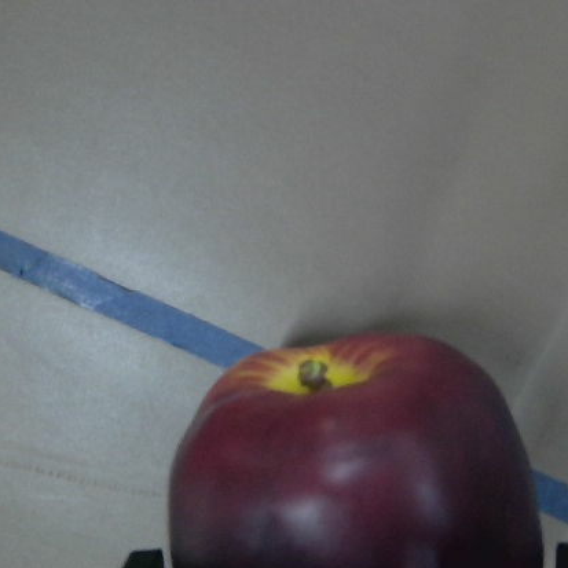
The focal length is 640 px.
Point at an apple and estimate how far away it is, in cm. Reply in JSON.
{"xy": [352, 512], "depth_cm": 11.8}
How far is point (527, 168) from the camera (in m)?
0.156
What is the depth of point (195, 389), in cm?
17.5
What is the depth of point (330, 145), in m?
0.159
